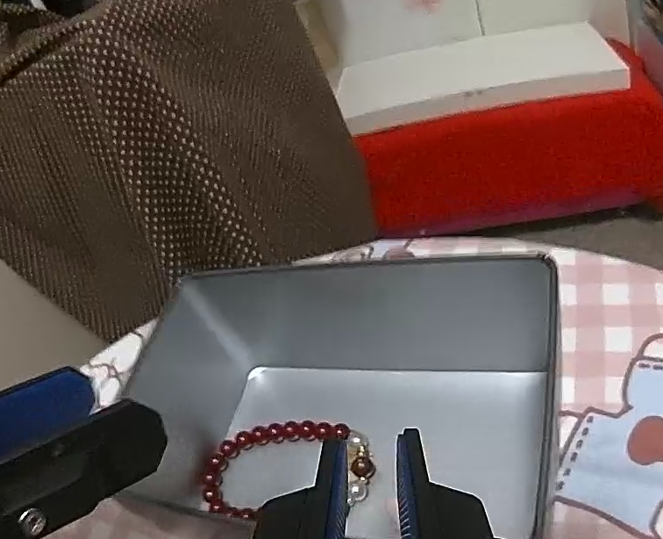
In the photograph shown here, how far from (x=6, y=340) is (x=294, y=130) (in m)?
0.62

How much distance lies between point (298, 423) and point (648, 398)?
143 mm

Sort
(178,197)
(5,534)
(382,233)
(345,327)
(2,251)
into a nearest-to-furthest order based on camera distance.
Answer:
(5,534) → (345,327) → (178,197) → (2,251) → (382,233)

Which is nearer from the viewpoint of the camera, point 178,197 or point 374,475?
point 374,475

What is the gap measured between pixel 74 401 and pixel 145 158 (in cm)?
54.9

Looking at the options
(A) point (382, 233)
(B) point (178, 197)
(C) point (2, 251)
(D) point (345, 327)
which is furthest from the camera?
(A) point (382, 233)

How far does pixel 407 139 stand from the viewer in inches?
42.18

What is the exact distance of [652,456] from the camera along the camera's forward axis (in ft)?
0.53

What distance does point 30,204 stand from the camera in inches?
30.19

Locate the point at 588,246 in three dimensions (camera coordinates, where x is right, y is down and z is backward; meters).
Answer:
(0.582, -0.063, -1.143)

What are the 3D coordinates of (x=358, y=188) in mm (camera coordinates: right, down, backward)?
(52, -163, -1080)

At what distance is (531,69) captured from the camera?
40.13 inches

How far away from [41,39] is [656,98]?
1.08 metres

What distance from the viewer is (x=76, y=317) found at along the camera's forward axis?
38.96 inches

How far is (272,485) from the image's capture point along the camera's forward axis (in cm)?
20.9

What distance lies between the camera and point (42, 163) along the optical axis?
70.0 centimetres

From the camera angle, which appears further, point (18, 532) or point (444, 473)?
point (444, 473)

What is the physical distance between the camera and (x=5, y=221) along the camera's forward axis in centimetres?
81.2

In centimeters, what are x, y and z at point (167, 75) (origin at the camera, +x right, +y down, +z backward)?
(-20.3, -24.0, -61.9)

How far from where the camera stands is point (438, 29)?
1.24 metres

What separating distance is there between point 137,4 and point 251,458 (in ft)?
2.00

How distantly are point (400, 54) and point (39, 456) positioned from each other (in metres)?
1.33
